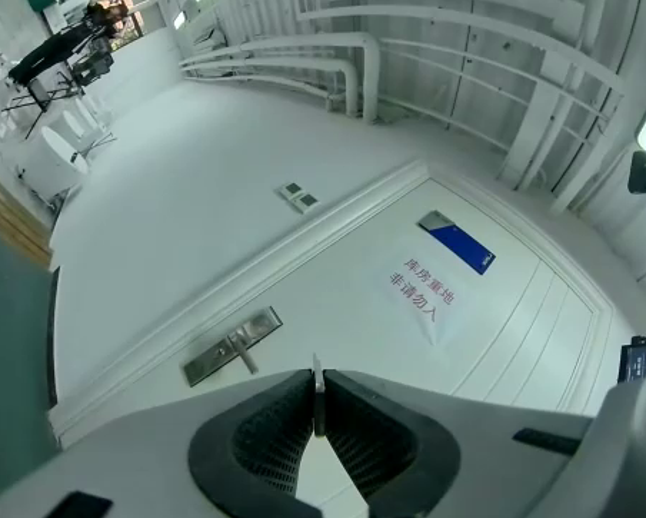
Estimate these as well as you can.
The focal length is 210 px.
(1) From this vantage point, how far off is the spot at pixel column 478, row 122?
A) 99.8 cm
B) 394.6 cm
C) 50.2 cm
D) 198.4 cm
Solution: A
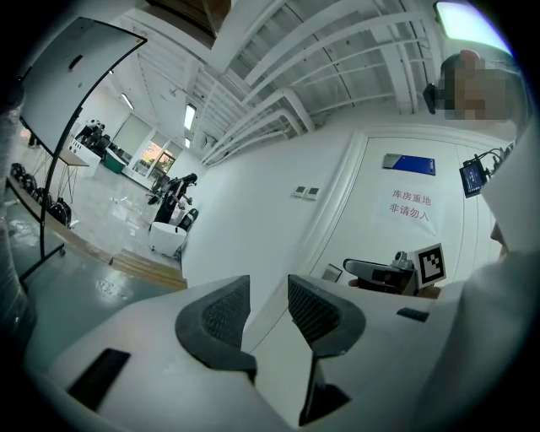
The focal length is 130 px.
(2) From this vantage point, how far off is the spot at pixel column 186, row 108?
A) 378.3 cm
B) 784.1 cm
C) 182.6 cm
Solution: C
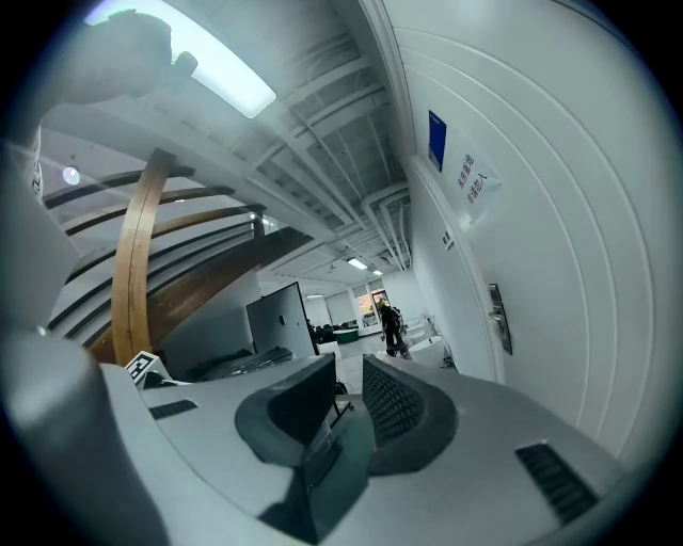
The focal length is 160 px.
(3) From this vantage point, how far off is the spot at pixel column 226, row 211?
A) 94.6 cm
B) 135.4 cm
Solution: A
